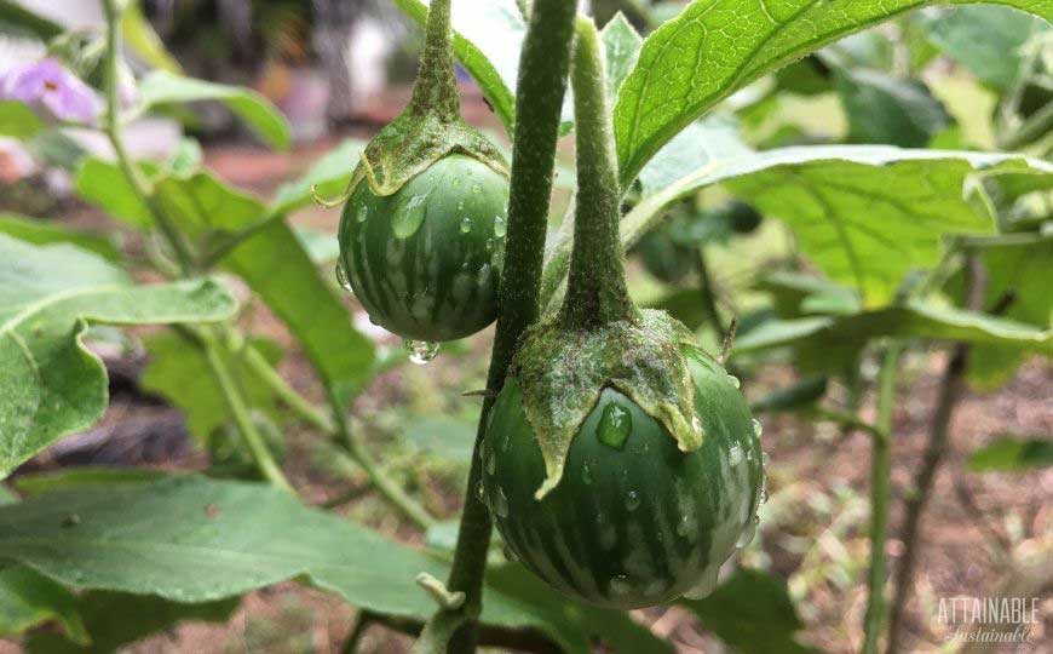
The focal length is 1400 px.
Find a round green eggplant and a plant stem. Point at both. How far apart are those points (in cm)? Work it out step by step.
Round green eggplant: pixel (629, 494), depth: about 23.2 cm
Plant stem: pixel (593, 198), depth: about 24.2 cm
Difference across the image: about 5.0 cm
Depth difference = 24.2 - 23.2 = 1.0 cm
Straight-line distance = sqrt(difference across the image^2 + depth difference^2) = sqrt(5.0^2 + 1.0^2) = 5.1 cm
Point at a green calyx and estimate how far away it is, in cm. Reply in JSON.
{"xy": [597, 368], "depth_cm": 24.1}
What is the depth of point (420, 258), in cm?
26.0
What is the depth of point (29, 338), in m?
0.330
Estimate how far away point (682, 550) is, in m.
0.235
